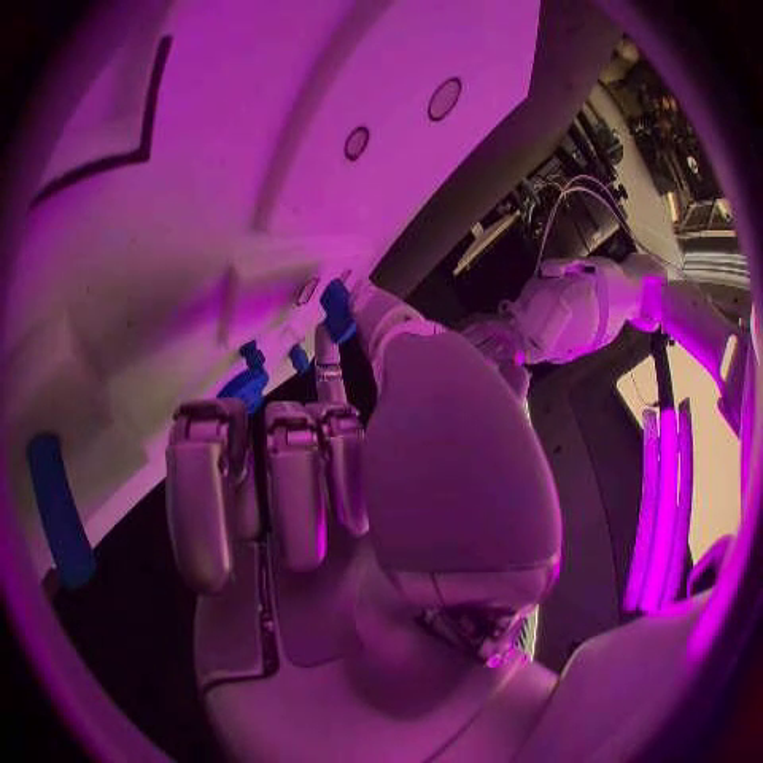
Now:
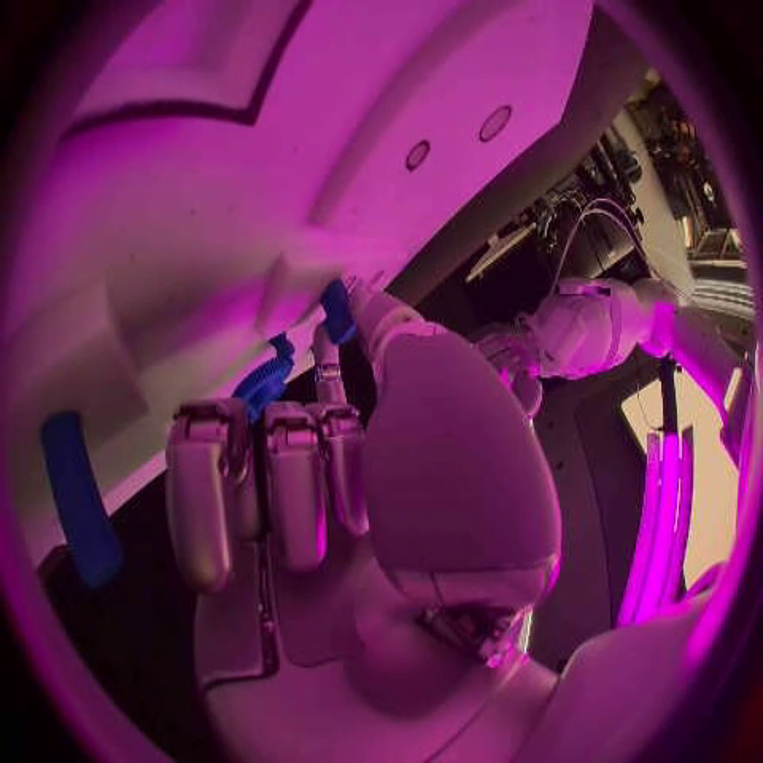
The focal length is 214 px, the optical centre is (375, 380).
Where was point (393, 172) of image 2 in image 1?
[332, 165]
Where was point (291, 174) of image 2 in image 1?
[223, 186]
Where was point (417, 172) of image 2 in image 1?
[360, 162]
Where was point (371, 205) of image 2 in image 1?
[316, 203]
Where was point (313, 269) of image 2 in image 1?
[267, 275]
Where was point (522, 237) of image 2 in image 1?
[507, 225]
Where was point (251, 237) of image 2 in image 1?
[196, 253]
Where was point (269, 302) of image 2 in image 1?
[227, 313]
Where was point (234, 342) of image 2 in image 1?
[201, 356]
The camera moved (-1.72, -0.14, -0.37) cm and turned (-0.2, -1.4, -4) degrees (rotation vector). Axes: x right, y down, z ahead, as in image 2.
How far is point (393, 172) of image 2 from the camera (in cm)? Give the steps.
Same point in image 1: (332, 165)
Lens distortion: too large to triangulate
Depth ≈ 7.0 cm
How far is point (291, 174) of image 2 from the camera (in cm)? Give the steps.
Same point in image 1: (223, 186)
Lens distortion: too large to triangulate
Depth ≈ 5.1 cm
